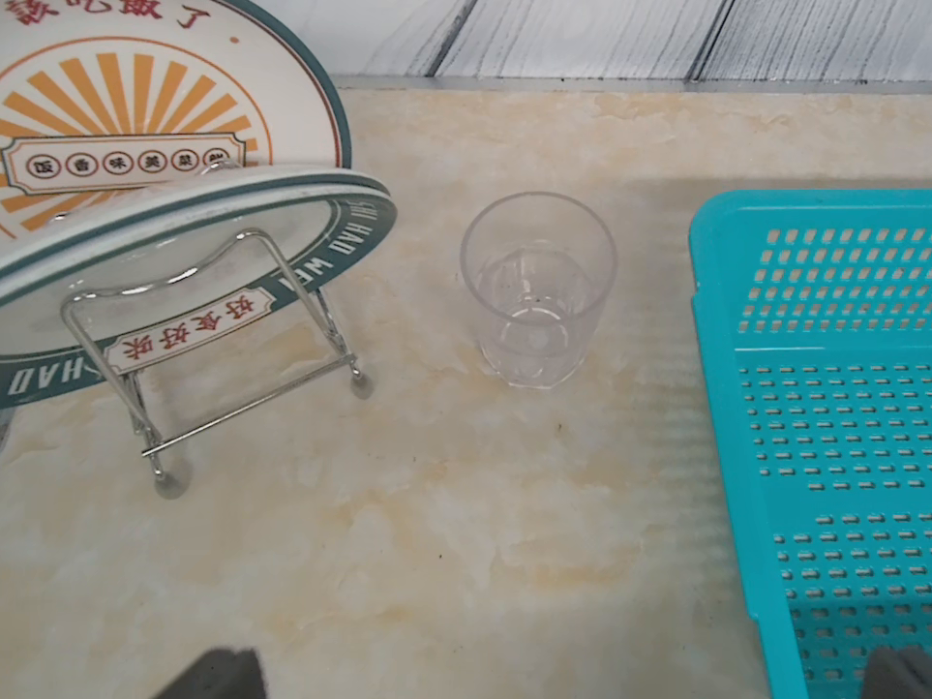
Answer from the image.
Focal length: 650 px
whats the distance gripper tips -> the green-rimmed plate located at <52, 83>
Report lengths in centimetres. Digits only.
29.5

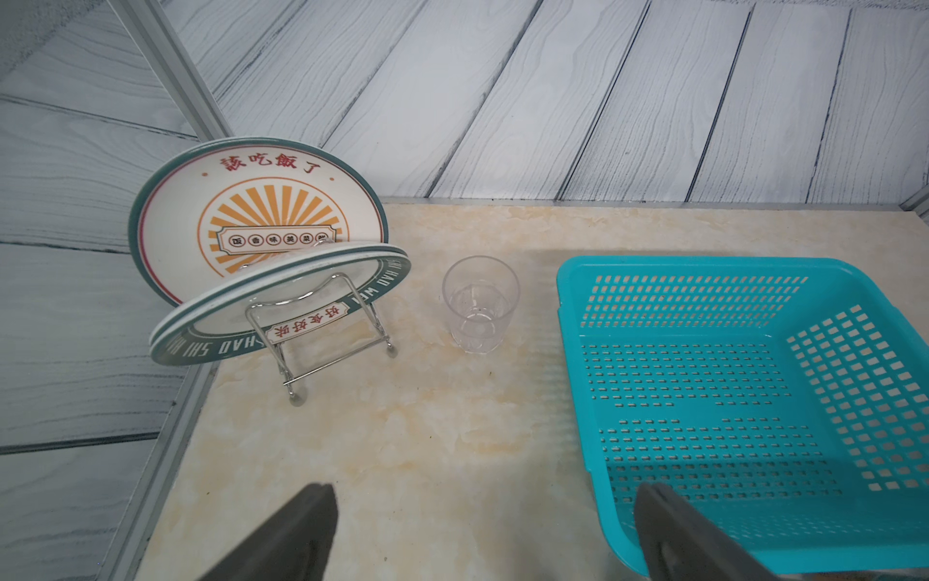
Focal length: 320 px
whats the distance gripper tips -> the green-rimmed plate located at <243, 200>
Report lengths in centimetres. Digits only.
29.2

